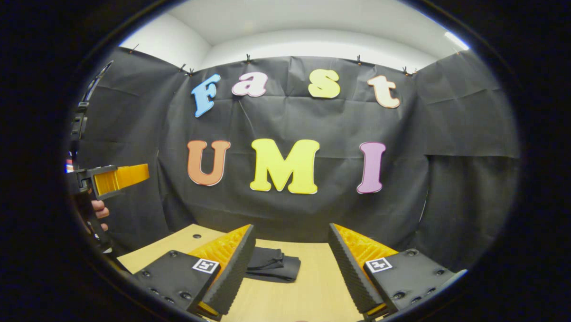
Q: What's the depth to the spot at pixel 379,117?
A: 74.3 centimetres
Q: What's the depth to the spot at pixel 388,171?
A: 72.8 centimetres
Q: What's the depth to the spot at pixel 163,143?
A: 93.2 centimetres
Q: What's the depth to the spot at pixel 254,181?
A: 83.3 centimetres
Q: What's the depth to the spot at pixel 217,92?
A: 86.4 centimetres
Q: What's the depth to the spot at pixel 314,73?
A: 80.9 centimetres
